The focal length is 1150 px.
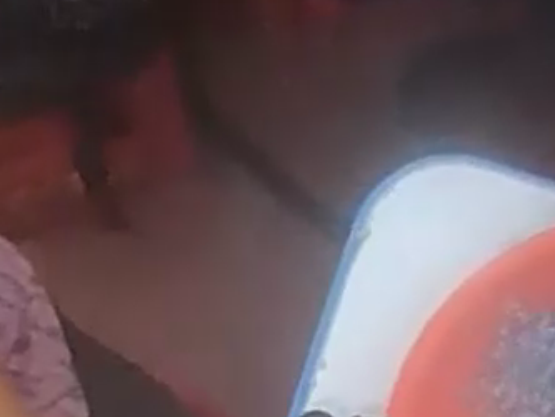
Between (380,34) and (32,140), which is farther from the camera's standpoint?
(380,34)

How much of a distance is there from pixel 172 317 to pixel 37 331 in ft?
1.622

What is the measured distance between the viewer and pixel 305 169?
1.025 meters

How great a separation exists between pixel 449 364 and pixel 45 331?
0.646ft

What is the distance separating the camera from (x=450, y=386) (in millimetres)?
432

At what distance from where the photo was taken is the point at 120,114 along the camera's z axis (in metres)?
0.814

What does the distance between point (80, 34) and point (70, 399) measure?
0.329m

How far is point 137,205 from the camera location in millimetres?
1030

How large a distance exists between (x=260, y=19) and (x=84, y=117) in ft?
0.769

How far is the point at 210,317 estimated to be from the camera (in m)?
1.017

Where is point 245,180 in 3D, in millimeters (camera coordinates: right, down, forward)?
(-29, -25, 1029)

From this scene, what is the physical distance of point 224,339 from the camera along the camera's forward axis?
1.013m

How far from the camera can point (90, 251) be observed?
102.5 centimetres

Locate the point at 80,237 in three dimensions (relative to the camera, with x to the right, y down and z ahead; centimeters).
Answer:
(-17.7, 2.6, 102.8)

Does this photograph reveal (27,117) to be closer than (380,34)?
Yes

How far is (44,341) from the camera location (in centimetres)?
52.8

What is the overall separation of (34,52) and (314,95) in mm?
305

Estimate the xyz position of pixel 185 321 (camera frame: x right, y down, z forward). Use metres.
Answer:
(-0.081, 0.098, 1.017)

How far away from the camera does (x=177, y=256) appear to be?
102.9cm

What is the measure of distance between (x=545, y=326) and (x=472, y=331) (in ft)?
0.087
